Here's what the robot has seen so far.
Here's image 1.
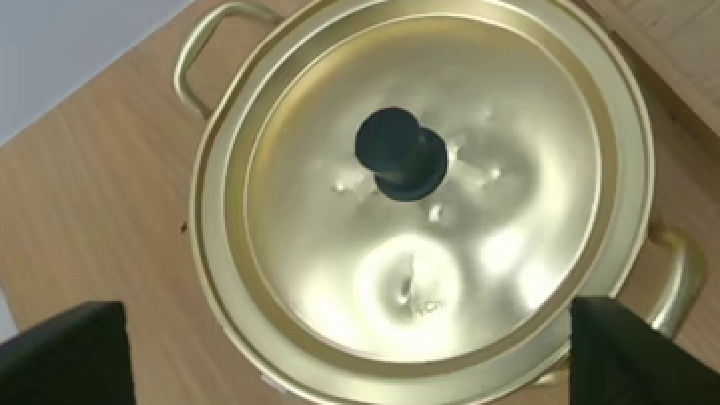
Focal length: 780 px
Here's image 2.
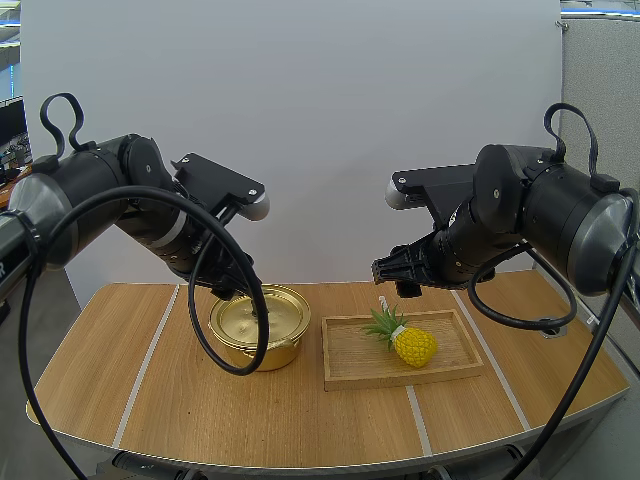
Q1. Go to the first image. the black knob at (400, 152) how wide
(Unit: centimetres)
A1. Looks like 2.3 centimeters.

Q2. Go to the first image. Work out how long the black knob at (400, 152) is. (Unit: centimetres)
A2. About 3.4 centimeters.

